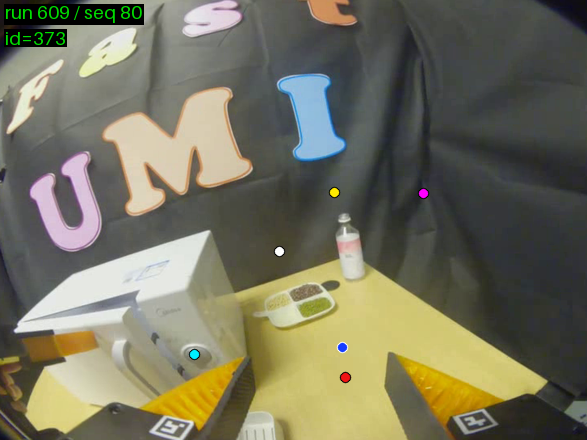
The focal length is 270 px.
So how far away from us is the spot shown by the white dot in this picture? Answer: approximately 31.0 inches
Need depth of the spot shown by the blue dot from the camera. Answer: approximately 16.9 inches
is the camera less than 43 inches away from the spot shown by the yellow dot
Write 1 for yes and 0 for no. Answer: 1
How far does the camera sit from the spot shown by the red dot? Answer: approximately 13.7 inches
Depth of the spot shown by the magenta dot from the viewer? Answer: approximately 35.8 inches
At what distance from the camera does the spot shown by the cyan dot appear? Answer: approximately 11.6 inches
